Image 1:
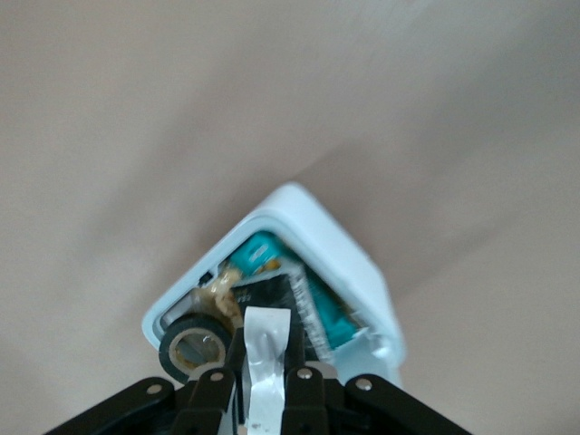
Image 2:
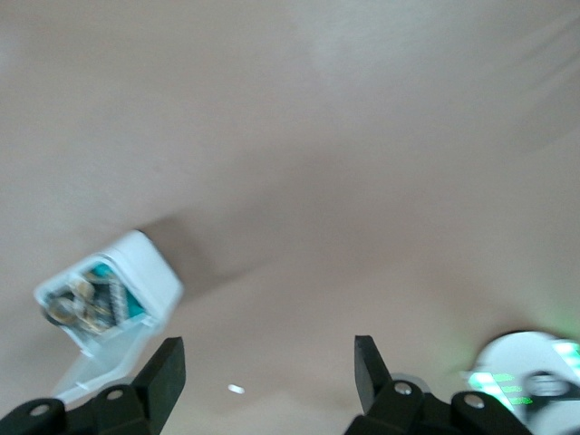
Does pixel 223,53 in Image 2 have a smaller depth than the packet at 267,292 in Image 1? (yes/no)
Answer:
no
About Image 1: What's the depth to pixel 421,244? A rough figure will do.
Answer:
about 334 mm
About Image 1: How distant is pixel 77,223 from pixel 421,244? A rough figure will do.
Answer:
about 359 mm
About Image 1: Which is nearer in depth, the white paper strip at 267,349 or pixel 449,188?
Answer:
the white paper strip at 267,349
